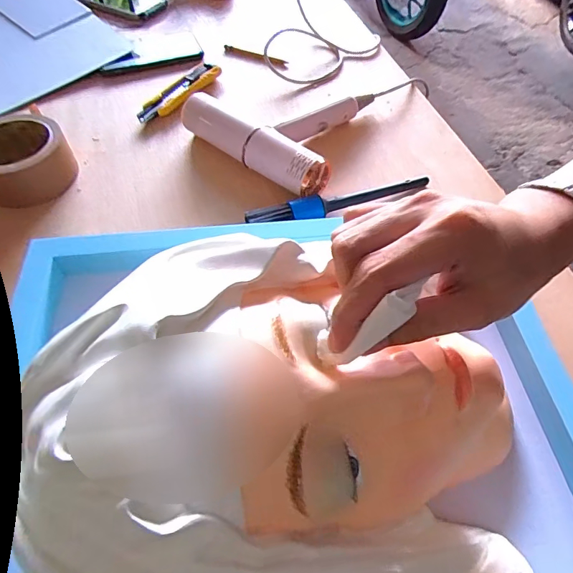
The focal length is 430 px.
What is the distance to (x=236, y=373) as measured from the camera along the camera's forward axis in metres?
0.213

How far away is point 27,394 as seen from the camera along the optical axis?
0.230m

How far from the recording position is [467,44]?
207.9 cm

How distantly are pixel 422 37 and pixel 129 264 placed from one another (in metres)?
2.211

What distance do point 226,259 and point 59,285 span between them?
205mm

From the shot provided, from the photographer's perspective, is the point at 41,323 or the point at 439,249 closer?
the point at 439,249

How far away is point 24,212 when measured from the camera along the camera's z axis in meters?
0.457

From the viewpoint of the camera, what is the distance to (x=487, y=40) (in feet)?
7.096

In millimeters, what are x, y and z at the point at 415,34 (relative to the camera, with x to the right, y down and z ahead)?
(650, -1268, 2004)

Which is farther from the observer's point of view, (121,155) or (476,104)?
(476,104)

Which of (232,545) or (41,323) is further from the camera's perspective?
(41,323)

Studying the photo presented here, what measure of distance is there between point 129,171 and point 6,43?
15.80 inches

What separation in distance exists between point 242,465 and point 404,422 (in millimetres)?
85

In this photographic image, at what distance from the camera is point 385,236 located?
20.0cm

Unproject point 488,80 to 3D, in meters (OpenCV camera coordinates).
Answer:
(0.987, -1.005, 1.946)

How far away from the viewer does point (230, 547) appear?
196 millimetres

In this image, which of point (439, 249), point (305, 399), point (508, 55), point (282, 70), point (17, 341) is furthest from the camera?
point (508, 55)

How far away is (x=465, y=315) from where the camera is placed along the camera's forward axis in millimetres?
212

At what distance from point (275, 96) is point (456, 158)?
0.258m

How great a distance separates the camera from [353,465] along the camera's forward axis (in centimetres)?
22.1

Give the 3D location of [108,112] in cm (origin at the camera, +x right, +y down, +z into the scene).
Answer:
(-22.9, -22.5, 54.4)

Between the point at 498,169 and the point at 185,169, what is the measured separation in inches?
59.71

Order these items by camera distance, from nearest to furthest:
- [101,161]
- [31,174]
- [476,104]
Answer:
[31,174] < [101,161] < [476,104]
